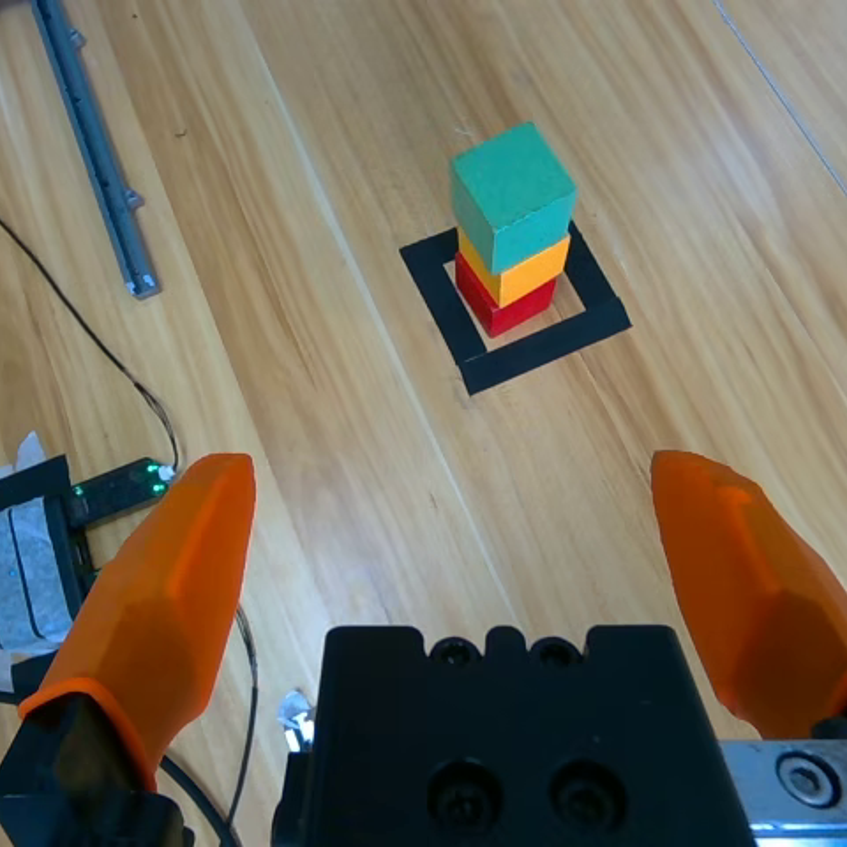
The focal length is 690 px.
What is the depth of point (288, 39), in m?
0.46
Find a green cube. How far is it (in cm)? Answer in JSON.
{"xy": [510, 186], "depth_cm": 29.1}
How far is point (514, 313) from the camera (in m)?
0.38
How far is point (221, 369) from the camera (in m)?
0.41
